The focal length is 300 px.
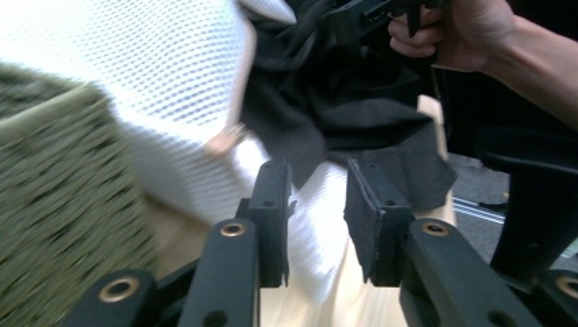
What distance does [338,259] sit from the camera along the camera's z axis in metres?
0.204

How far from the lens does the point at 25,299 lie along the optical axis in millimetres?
106

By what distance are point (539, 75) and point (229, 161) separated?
29.3 centimetres

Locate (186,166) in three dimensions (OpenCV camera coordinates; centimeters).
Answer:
(-5.9, 0.2, 16.8)

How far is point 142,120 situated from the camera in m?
0.160

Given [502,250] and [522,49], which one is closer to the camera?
[522,49]

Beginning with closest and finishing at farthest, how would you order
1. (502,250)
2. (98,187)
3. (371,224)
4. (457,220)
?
(371,224), (98,187), (502,250), (457,220)

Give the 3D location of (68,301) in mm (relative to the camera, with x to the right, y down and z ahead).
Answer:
(-92, 58, 123)

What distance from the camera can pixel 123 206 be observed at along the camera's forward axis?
0.455 feet

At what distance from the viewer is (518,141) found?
0.334 m

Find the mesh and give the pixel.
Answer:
[149, 67]

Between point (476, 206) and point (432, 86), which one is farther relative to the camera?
point (476, 206)

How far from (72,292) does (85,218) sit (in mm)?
33

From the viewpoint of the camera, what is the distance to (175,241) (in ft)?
0.655

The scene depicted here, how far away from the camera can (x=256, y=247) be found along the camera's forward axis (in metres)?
0.064

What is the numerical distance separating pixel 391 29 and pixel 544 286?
0.272m

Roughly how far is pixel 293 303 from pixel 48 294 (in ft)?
0.390

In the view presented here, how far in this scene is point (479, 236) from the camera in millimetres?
1065
